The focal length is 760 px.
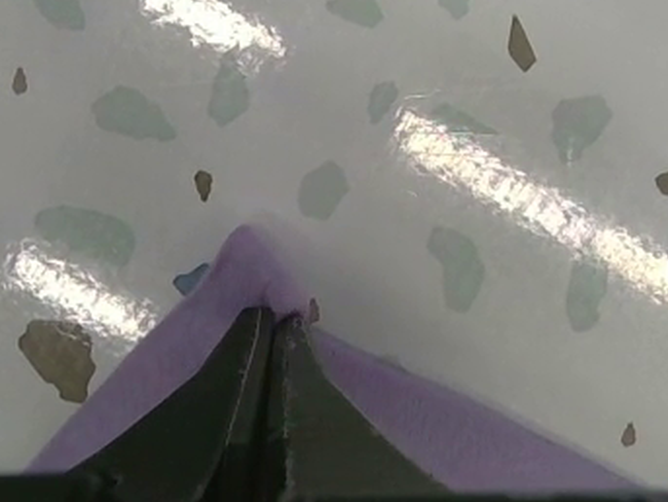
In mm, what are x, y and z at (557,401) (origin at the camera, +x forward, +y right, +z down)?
(163, 47, 32)

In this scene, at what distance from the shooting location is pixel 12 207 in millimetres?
154

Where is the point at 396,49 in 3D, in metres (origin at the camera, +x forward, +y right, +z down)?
(0.148, 0.012, -0.040)

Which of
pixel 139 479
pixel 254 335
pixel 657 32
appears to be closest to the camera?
pixel 139 479

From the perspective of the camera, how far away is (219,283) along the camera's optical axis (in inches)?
6.20

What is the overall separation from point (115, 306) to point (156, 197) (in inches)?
0.98

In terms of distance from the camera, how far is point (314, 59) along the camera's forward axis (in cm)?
14.8

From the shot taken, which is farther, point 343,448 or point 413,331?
point 413,331

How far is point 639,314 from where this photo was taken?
159mm

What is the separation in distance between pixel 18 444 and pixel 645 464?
0.443ft

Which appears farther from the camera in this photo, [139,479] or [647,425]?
[647,425]

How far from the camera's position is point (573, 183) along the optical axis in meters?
0.153

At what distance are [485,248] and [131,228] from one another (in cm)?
7.3

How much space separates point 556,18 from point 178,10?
0.074 metres

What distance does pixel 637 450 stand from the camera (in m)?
0.165

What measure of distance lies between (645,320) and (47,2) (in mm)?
138

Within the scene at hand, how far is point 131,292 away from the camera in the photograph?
0.519 feet

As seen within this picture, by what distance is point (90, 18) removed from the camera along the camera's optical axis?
0.481 ft

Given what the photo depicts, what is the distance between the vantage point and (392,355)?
0.161m

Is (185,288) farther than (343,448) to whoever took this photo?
Yes

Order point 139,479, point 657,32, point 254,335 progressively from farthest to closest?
point 657,32, point 254,335, point 139,479

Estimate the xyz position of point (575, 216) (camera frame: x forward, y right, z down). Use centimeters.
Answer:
(15.5, 4.9, -0.7)

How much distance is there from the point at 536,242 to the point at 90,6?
0.332 ft
